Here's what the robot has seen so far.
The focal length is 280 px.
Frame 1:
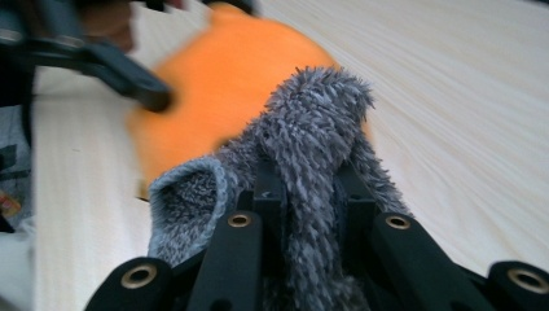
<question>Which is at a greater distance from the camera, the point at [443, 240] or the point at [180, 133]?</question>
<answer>The point at [443, 240].</answer>
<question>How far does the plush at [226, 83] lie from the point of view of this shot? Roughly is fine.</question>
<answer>~5 inches.</answer>
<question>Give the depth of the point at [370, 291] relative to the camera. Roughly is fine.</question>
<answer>~3 inches.</answer>
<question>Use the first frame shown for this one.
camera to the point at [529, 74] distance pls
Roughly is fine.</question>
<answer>~11 inches.</answer>
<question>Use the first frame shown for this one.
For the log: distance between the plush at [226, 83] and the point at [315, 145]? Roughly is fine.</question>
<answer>~2 inches.</answer>
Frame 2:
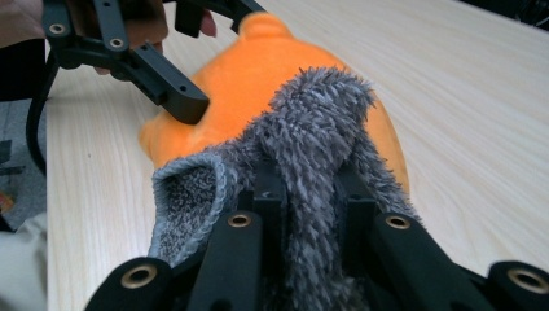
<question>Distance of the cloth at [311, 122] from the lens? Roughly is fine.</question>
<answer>~3 inches.</answer>
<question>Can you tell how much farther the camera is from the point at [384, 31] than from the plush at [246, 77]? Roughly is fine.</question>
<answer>~10 inches.</answer>
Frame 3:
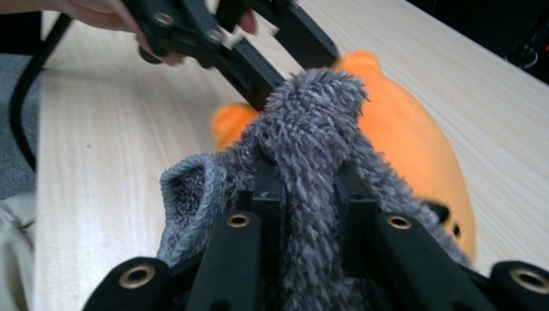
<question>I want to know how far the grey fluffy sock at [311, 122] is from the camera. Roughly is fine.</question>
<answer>~3 inches.</answer>
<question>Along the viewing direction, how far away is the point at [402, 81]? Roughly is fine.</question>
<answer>~14 inches.</answer>
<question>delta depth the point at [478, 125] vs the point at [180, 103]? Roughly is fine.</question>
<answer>~2 inches.</answer>
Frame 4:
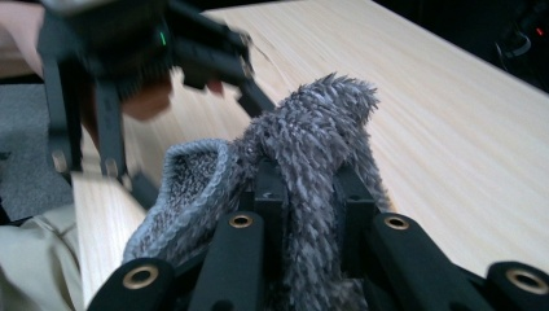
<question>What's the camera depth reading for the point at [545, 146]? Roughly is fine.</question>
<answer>~13 inches.</answer>
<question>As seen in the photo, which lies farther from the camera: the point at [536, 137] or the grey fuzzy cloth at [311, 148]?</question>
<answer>The point at [536, 137].</answer>
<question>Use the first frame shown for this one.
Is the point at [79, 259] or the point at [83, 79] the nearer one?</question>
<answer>The point at [79, 259].</answer>
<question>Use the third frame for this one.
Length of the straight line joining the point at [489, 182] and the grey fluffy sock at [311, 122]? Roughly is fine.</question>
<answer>~10 inches.</answer>
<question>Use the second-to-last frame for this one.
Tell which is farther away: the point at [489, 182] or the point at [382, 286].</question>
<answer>The point at [489, 182].</answer>
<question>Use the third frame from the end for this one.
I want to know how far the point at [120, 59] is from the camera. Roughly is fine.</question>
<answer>~5 inches.</answer>
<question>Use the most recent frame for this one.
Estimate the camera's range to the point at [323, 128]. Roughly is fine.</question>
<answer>~3 inches.</answer>
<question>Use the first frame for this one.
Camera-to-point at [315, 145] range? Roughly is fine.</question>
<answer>~3 inches.</answer>
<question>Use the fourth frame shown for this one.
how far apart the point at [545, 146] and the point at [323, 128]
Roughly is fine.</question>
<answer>~15 inches.</answer>
